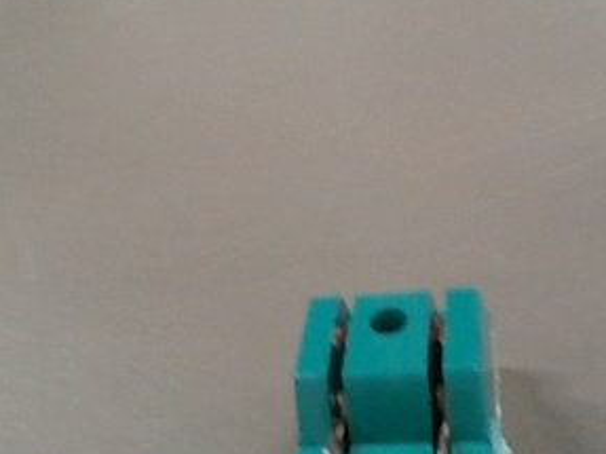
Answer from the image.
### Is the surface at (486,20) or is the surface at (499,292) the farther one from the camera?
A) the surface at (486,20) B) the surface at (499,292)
A

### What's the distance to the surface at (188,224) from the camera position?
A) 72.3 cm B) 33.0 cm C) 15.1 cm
B

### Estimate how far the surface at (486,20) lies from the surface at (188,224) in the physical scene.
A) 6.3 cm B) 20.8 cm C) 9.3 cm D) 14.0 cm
B

